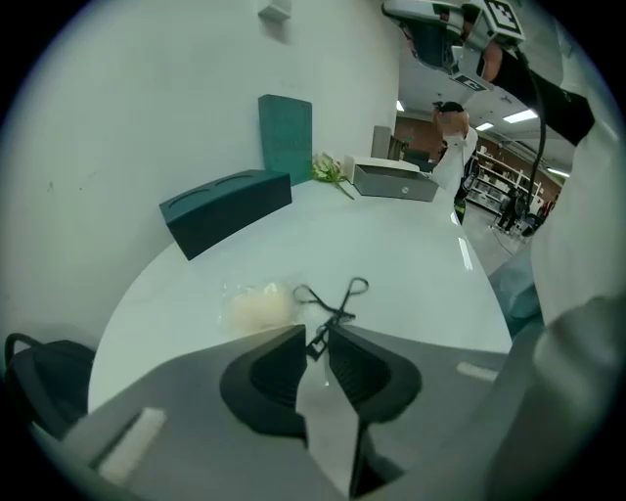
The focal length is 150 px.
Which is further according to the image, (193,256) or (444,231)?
(444,231)

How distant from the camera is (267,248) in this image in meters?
0.21

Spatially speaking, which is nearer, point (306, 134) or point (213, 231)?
point (213, 231)

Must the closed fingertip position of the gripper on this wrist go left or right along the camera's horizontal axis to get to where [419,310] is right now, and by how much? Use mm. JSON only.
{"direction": "right", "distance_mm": 105}

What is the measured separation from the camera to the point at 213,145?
24.7 centimetres

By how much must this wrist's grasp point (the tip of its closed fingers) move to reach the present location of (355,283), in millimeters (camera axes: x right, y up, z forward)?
(40, 17, 53)

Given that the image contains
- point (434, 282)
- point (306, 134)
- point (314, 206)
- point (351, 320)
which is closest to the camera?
point (351, 320)

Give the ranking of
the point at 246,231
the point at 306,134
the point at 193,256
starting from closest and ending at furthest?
the point at 193,256, the point at 246,231, the point at 306,134

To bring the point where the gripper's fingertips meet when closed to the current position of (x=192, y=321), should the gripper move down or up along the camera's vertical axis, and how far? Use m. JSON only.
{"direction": "down", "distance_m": 0.021}

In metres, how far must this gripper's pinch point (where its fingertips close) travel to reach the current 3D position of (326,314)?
0.03

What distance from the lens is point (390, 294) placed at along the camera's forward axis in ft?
0.49

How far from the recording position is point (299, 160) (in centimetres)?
40.6

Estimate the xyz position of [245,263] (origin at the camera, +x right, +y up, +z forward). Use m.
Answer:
(-0.090, -0.016, 0.185)

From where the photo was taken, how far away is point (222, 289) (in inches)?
6.08

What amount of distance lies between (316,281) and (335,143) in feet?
2.30

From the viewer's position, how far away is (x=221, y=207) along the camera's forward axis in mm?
201

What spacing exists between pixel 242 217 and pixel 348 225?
187mm

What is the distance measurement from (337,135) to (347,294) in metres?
0.74

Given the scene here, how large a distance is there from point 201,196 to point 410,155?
4.16 metres

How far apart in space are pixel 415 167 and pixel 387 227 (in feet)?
1.18

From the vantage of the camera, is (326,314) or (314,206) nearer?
(326,314)

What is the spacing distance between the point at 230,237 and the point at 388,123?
6.122 feet

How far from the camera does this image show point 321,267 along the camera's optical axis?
0.18m

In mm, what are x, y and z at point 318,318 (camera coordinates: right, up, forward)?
(5, -66, 138)

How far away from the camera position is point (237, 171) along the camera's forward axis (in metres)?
0.32

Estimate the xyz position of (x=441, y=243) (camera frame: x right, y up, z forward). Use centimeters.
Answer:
(23.5, 1.6, 22.1)

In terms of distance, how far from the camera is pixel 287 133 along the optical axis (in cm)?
32.6
